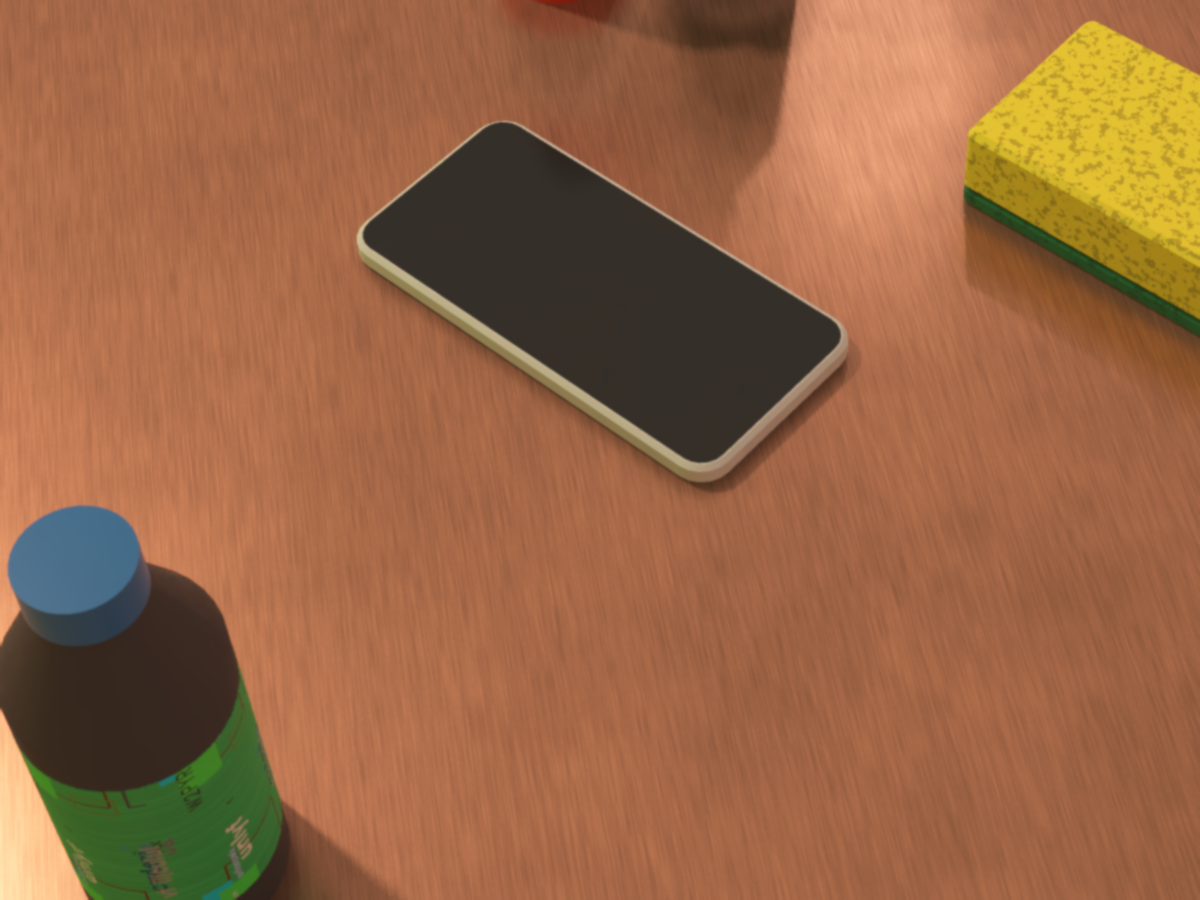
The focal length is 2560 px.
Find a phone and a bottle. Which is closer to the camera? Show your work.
Phone: at (604, 299), depth ≈ 78.7 cm
Bottle: at (136, 719), depth ≈ 59.2 cm
Comparison: 59.2 < 78.7
Closer to the camera: bottle
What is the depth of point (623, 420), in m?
0.76
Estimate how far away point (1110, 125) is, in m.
0.79
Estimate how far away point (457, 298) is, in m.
0.79
